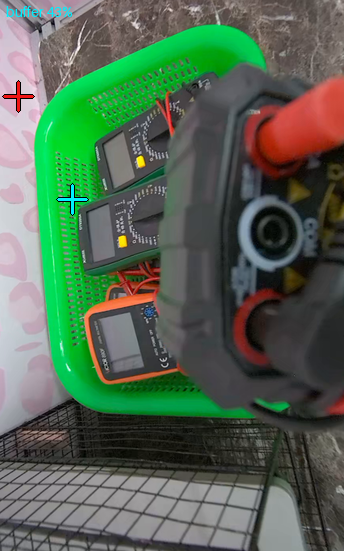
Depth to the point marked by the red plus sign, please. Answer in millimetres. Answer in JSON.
{"answer_mm": 445}
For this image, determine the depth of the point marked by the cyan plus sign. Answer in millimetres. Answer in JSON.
{"answer_mm": 349}
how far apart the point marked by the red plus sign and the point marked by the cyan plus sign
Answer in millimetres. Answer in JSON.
{"answer_mm": 254}
